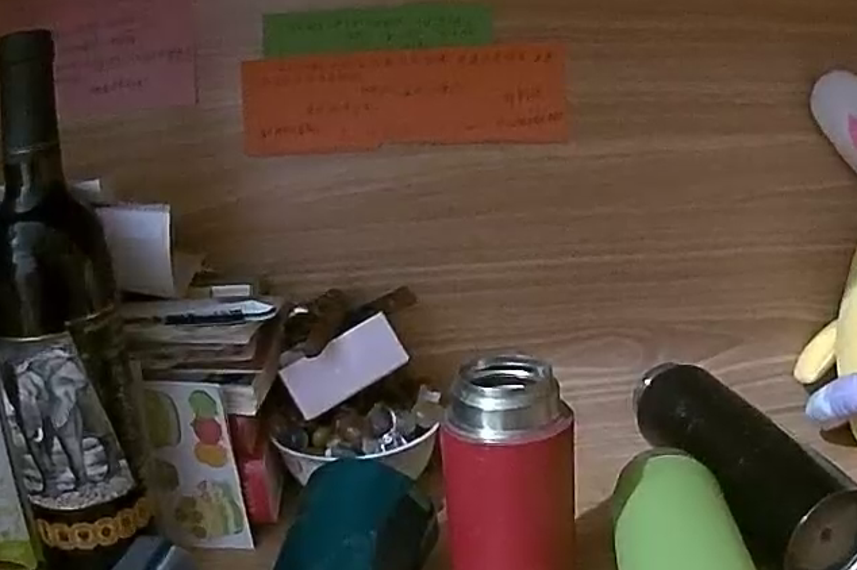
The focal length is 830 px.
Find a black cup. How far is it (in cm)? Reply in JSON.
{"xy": [760, 477], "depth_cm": 41.7}
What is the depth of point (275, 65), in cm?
48.5
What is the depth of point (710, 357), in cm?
59.7
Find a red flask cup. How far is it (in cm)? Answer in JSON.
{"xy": [506, 511], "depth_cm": 35.5}
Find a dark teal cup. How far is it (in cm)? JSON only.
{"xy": [344, 567], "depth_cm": 34.6}
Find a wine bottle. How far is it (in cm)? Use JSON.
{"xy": [50, 328], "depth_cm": 31.8}
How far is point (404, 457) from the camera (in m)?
0.470
